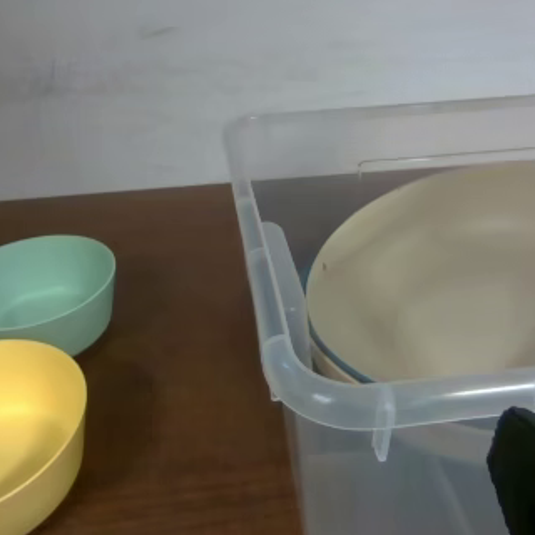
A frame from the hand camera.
- Is a left pan the correct fix for the yellow bowl @ [9, 382] being off-centre?
a: no b: yes
- b
- For the slowest grab of the container @ [377, 433], should the gripper parked at the right or left edge of the picture be used?
a: right b: left
- b
